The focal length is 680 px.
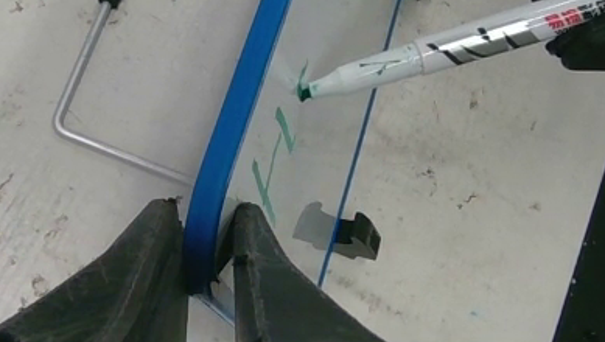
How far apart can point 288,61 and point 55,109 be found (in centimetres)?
20.1

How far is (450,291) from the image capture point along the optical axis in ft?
1.238

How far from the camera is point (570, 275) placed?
411 millimetres

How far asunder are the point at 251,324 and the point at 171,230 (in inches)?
1.68

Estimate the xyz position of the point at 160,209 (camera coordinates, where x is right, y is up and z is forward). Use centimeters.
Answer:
(-2.9, -0.8, 13.4)

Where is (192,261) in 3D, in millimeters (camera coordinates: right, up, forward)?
(-21, -17, 124)

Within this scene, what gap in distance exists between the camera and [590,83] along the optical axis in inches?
17.63

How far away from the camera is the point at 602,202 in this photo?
0.429 m

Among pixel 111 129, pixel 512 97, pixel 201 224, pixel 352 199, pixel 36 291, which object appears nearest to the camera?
pixel 201 224

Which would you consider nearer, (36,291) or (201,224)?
(201,224)

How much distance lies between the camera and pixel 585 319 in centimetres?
40.6

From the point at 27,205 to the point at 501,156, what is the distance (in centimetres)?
26.7

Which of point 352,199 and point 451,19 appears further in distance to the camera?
point 451,19

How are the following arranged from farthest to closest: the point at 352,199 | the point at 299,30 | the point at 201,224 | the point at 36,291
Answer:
the point at 352,199, the point at 36,291, the point at 299,30, the point at 201,224

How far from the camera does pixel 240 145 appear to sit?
127mm

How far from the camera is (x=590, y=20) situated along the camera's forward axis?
0.174m

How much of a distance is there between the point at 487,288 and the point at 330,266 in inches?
3.74

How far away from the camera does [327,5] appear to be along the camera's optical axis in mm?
172

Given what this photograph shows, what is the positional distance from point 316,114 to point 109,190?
6.16 inches

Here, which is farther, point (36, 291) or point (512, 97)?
point (512, 97)

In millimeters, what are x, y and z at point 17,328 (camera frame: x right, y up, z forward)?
(-34, -19, 77)

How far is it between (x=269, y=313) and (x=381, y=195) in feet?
0.954

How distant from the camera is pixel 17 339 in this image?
0.238 ft
